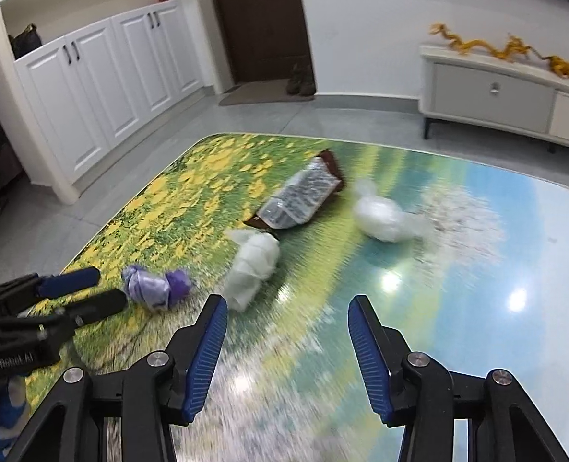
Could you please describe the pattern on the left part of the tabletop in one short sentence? It has a mottled pattern of green and yellow, like grass dotted with flowers.
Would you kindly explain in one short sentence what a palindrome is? A palindrome is a word or phrase that reads the same forwards and backwards, such as "level".
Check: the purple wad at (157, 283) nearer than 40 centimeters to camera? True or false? True
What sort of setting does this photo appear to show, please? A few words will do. An indoor room with cabinets
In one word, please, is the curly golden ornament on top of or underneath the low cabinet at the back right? On
